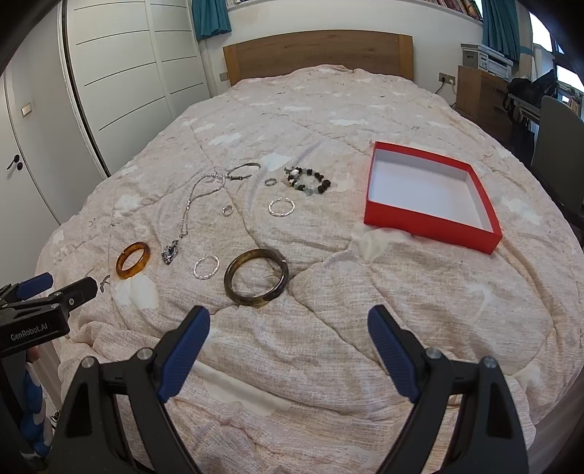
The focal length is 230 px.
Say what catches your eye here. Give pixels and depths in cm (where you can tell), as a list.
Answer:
- red box (430, 228): 23.8 cm
- dark bangle (256, 277)
- beaded bracelet (307, 179)

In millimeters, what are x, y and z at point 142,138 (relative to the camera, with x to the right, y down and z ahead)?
(-917, -672, 1069)

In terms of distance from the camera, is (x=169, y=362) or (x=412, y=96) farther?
(x=412, y=96)

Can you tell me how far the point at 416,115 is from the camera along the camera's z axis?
0.645 metres

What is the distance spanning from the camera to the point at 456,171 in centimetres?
33.2

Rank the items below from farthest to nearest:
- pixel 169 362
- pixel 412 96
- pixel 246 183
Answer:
1. pixel 412 96
2. pixel 246 183
3. pixel 169 362

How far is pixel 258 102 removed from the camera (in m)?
0.909

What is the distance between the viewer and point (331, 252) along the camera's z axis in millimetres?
261

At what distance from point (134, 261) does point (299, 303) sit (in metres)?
0.278

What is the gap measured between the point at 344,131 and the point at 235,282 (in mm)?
483

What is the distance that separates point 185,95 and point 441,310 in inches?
78.38

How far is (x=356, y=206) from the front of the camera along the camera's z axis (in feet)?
1.005

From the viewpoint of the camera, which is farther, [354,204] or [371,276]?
[354,204]

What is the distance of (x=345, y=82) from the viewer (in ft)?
3.388

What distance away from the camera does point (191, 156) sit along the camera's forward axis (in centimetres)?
52.9

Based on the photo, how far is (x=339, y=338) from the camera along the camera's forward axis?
18.6cm

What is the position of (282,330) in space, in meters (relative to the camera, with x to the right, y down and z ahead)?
(-0.006, 0.081, 0.203)

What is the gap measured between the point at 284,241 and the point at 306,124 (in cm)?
47.5
